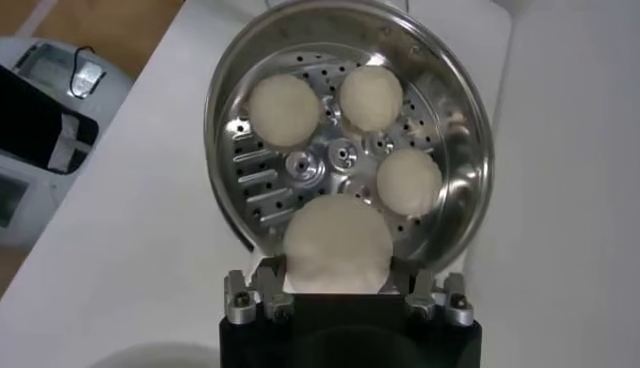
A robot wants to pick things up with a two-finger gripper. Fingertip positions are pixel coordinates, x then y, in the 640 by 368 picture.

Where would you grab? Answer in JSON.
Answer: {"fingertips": [[340, 75], [395, 127]]}

